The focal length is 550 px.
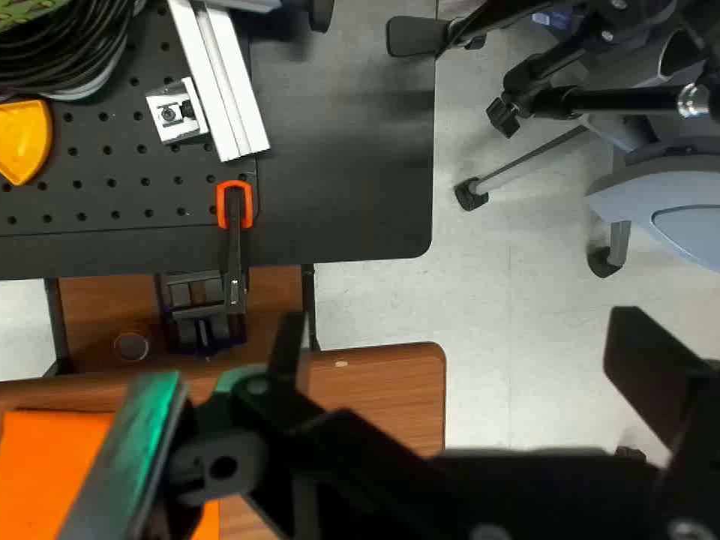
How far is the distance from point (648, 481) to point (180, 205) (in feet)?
1.215

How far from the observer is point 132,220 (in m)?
0.399

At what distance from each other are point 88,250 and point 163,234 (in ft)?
0.178

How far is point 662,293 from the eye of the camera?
4.308ft

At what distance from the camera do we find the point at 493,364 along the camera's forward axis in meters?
1.276

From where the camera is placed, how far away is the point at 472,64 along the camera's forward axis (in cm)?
111.4

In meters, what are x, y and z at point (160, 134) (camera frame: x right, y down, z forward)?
(-0.138, -0.094, 0.383)

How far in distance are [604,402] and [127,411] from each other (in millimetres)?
1438

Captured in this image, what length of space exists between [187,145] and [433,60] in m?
0.193

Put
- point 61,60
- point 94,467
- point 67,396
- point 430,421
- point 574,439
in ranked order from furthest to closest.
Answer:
point 574,439 → point 430,421 → point 67,396 → point 61,60 → point 94,467

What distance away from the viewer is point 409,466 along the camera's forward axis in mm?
85

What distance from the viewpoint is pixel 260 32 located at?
15.41 inches

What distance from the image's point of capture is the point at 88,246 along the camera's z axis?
39.9 cm

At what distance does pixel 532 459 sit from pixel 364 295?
3.561 feet

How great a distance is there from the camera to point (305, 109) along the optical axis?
0.408 metres

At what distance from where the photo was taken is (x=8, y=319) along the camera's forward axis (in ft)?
3.513

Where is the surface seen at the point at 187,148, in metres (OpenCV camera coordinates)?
(-0.123, -0.087, 0.395)

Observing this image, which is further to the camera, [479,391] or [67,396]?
[479,391]

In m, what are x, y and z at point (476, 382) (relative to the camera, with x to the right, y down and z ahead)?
(0.271, 0.263, 1.279)

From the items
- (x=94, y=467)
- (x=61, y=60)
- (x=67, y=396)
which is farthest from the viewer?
(x=67, y=396)

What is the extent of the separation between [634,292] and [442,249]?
1.621ft

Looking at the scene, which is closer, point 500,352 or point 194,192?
point 194,192
